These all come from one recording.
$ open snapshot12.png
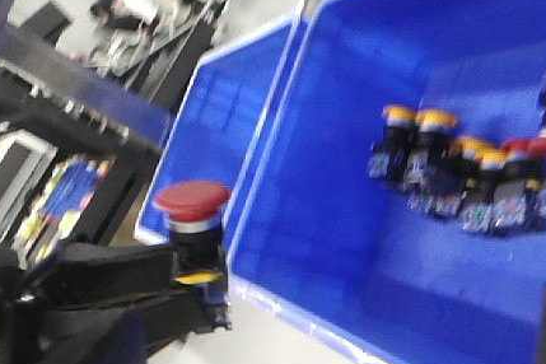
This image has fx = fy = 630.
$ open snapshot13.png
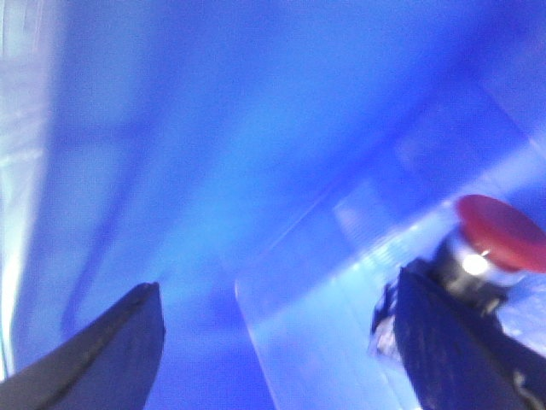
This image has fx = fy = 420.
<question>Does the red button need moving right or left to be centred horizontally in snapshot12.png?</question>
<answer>right</answer>
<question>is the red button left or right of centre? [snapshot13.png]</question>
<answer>right</answer>
